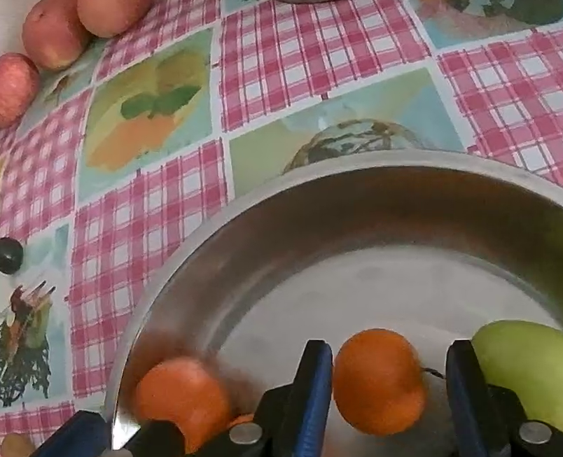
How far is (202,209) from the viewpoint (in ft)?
0.741

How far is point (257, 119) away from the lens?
23.5 cm

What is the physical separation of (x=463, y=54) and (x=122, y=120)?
0.227m

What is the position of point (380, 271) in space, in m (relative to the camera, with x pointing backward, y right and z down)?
(-0.170, 0.040, 0.018)

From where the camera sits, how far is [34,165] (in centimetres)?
32.5

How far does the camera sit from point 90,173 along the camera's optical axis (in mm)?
281

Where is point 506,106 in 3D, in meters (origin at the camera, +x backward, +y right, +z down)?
(-0.179, 0.105, -0.061)

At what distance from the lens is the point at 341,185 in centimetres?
16.5

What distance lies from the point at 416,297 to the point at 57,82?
1.343 ft

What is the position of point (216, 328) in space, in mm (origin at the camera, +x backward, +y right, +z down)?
(-185, -30, 43)

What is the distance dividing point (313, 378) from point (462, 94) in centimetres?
15.9

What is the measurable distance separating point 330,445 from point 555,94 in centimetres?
19.2

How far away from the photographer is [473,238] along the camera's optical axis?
15.3 cm

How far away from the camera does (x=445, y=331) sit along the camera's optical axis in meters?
0.152

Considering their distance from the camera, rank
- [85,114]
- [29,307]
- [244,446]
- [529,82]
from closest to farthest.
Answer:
[244,446]
[529,82]
[29,307]
[85,114]

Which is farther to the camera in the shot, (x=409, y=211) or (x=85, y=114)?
(x=85, y=114)

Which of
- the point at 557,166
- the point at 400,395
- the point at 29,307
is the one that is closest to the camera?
the point at 400,395

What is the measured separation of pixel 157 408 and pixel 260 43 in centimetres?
22.0

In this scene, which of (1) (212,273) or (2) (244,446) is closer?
(2) (244,446)

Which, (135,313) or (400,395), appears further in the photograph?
(135,313)

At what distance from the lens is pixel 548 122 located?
0.167 meters

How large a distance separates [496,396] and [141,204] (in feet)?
0.713

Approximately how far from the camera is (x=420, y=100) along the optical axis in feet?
0.650
